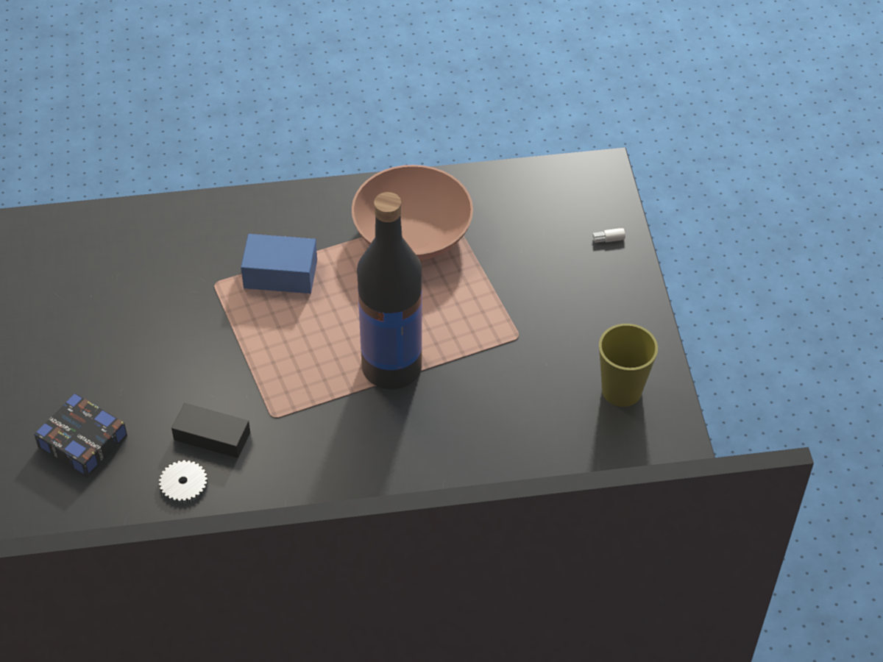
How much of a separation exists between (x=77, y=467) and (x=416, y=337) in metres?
0.43

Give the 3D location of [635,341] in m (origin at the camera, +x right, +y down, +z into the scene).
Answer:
(0.237, 0.013, 2.105)

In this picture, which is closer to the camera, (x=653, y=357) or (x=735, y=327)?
(x=653, y=357)

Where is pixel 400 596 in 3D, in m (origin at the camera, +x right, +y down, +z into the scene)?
(-0.043, 0.280, 1.814)

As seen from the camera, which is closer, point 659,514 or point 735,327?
point 659,514

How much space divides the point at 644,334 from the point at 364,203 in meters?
0.44

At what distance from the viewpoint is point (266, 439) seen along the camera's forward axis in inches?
82.29

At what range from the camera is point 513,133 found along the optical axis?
3.27 meters

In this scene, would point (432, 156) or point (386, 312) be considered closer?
point (386, 312)

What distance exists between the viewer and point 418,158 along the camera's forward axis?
3.23m

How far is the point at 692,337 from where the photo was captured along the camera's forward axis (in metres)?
2.97

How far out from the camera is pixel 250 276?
2.21 meters

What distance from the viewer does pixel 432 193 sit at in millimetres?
2316

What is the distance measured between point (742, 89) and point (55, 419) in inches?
68.93

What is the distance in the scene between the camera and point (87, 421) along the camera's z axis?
6.790 ft

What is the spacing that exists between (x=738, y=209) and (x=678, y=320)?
0.29 meters

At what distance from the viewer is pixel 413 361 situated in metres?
2.11
